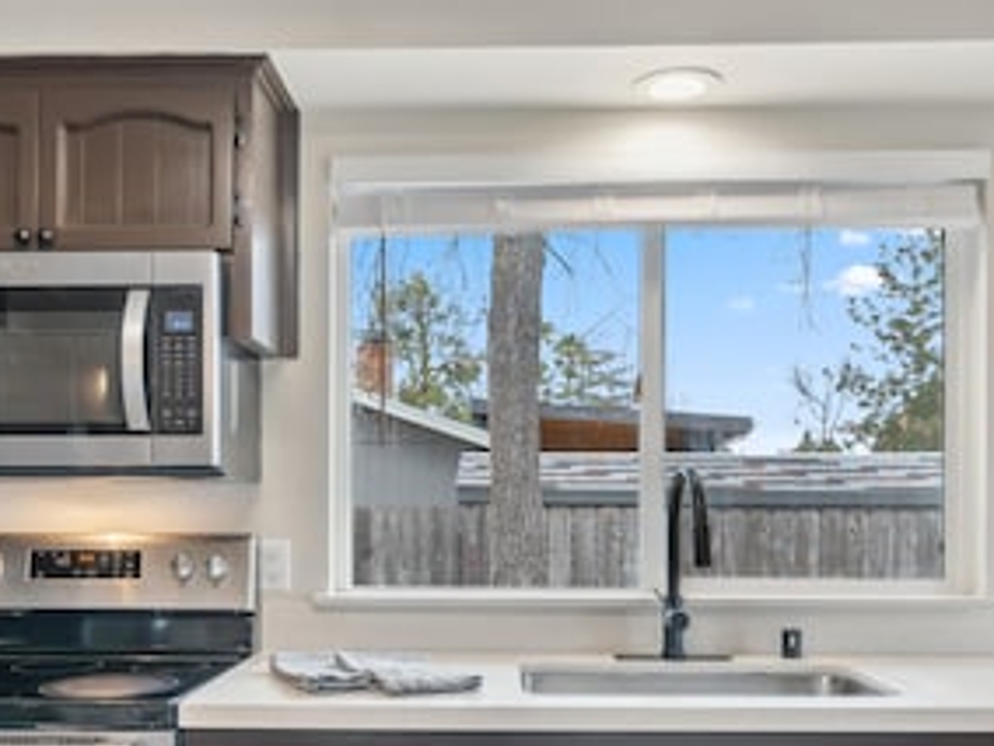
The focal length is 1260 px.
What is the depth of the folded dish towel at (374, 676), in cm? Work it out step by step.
Edges: (270, 671), (482, 678)
Real size: about 36.6 cm
Size in the image = sqrt((482 - 270)^2 + (678 - 671)^2) = 212 px
Distance from the camera = focal length * real size / size in the image = 1260 * 36.6 / 212 = 217.5 cm
